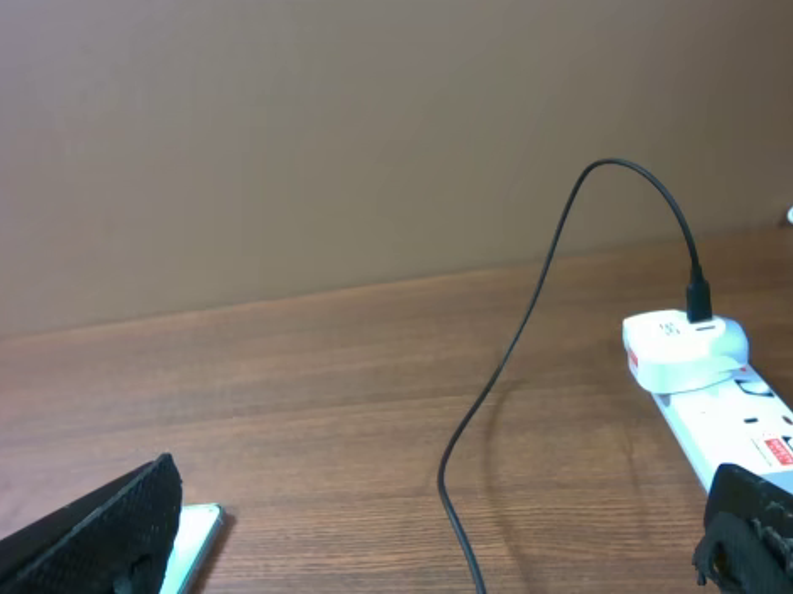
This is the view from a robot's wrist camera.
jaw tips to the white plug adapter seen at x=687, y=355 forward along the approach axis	21 cm
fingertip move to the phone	left by 16 cm; down by 21 cm; forward by 18 cm
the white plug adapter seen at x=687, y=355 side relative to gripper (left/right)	right
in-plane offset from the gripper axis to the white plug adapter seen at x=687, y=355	right by 15 cm; down by 10 cm
